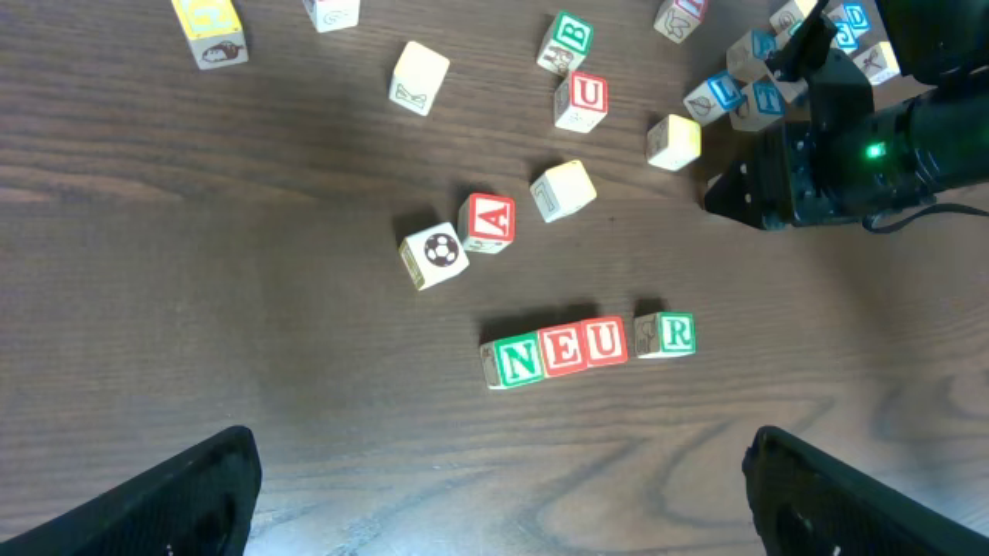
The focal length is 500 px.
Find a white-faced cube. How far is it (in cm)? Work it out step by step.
Location: (564, 192)
Endpoints: (536, 204), (589, 177)
Span in the image = sqrt((589 - 536)^2 + (204 - 177)^2) = 59 px
True span: about 4.0 cm
Distance from the camera = focal length * true span / span in the image = 500 * 4.0 / 59 = 33.9 cm
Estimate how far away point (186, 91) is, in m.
0.304
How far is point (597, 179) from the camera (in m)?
0.389
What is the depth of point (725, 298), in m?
0.405
